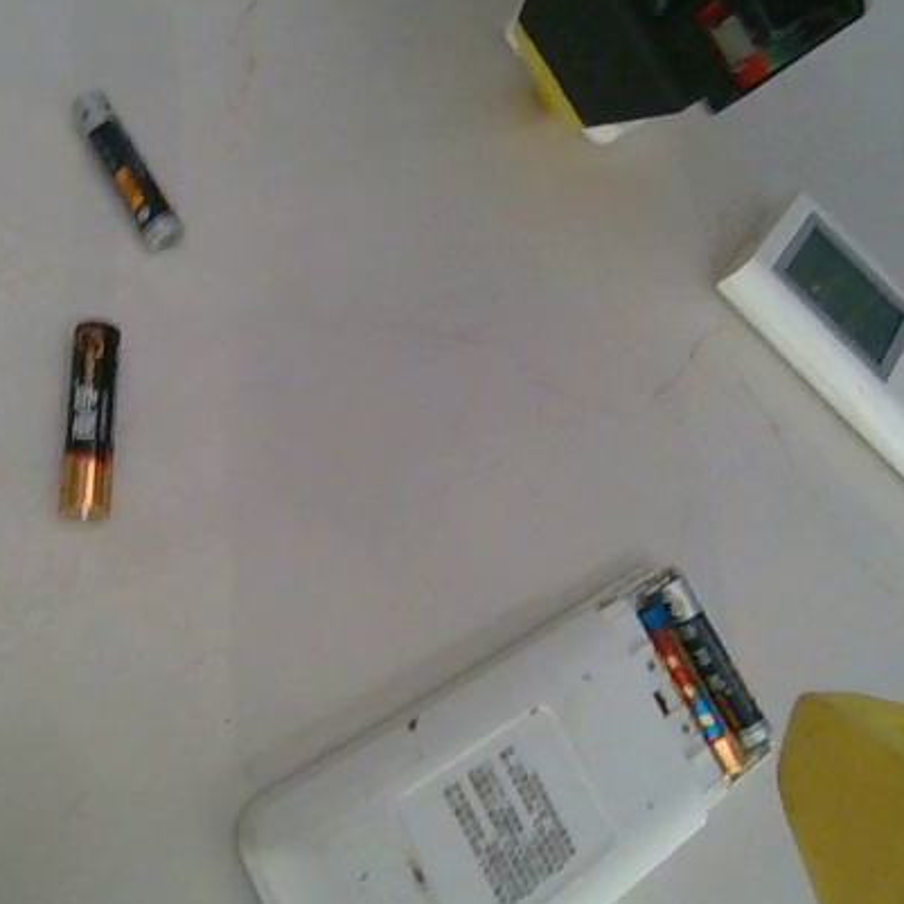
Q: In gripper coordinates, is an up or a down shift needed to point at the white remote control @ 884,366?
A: down
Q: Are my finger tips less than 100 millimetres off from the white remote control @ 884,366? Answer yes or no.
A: no
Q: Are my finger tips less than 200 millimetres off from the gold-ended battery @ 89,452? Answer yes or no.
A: yes
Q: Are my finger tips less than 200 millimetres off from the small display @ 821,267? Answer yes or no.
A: no
